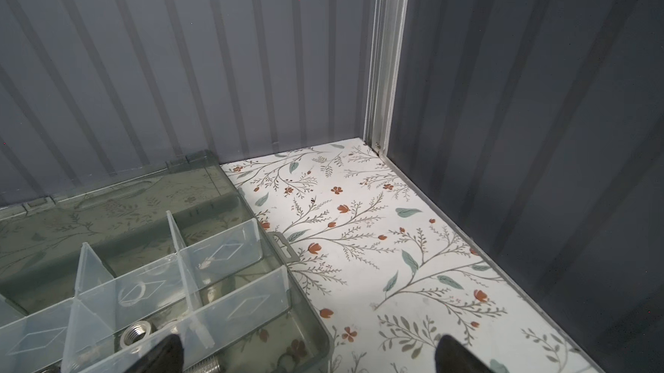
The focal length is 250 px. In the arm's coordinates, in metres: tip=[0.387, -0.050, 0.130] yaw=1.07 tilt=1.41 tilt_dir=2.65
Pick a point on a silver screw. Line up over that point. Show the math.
Silver screw: at (197, 372)
Where the gripper would land: below the image
Error right in the image: about -0.086 m
Error up in the image: about 0.038 m
Image right, in the arm's axes = (cos(yaw), sin(yaw)) = (cos(1.07), sin(1.07)) = (0.480, 0.877)
Image up, in the arm's axes = (-sin(yaw), cos(yaw)) = (-0.877, 0.480)
Move = error right * image right + error up * image up = -0.086 * (0.480, 0.877) + 0.038 * (-0.877, 0.480) = (-0.075, -0.057) m
Goal = tip + move = (0.387, -0.050) + (-0.075, -0.057) = (0.312, -0.107) m
Length of the move = sqrt((-0.075)^2 + (-0.057)^2) = 0.094 m
Lined up already (within 0.02 m)? 0.094 >= 0.02, so no
